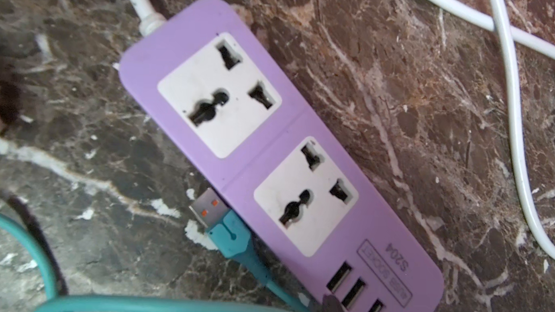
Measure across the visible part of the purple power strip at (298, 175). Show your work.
Physical span ~ 4.8 cm
Edges: (246, 222), (337, 141)
Span in pixels = sqrt((337 - 246)**2 + (222 - 141)**2) = 122 px
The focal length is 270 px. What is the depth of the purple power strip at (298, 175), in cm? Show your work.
Depth = focal length * physical span / span in pixels = 270 * 4.8 / 122 = 10.6 cm
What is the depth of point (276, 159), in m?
0.106
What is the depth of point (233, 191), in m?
0.100
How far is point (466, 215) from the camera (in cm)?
17.3
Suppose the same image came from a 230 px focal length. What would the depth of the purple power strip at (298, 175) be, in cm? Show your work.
Depth = focal length * physical span / span in pixels = 230 * 4.8 / 122 = 9.0 cm
